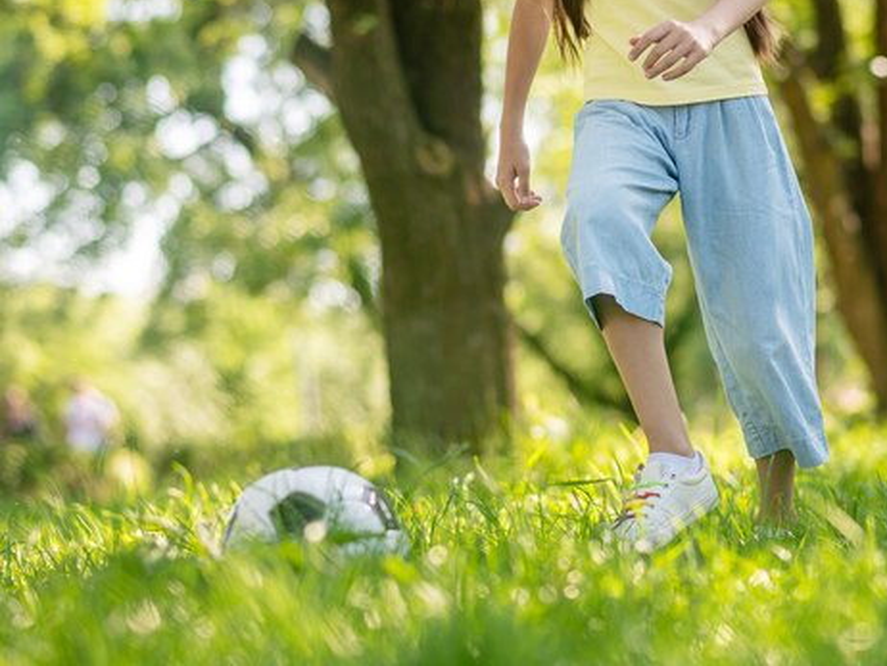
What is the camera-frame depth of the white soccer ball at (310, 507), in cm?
569.9
